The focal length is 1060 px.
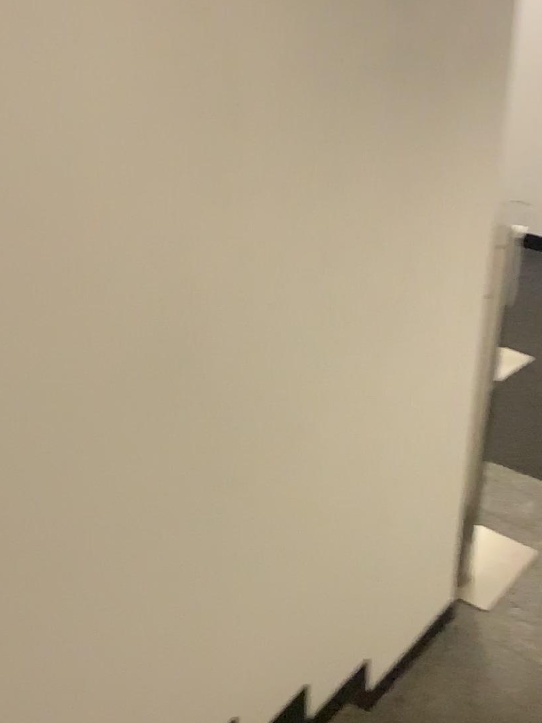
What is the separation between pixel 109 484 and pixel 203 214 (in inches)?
19.6

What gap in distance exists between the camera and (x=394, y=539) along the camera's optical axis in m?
2.98

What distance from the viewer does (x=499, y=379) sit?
493cm

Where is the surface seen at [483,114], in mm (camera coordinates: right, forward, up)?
(484, 2428, 559)

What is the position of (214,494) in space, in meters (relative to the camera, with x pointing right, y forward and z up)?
(-0.12, 2.16, -0.27)

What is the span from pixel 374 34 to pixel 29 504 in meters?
1.11

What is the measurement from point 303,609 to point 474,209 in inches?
42.8

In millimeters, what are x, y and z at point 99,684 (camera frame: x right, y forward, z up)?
(-333, 2030, -625)

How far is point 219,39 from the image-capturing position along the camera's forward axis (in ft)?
5.81

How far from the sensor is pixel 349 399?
2.48 meters

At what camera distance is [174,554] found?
2105mm

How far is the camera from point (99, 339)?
1735mm

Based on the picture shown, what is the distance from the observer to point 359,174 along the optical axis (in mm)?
2194

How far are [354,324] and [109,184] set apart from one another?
2.88ft

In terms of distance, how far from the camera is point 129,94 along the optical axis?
1628 mm

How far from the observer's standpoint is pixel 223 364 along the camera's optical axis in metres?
2.03
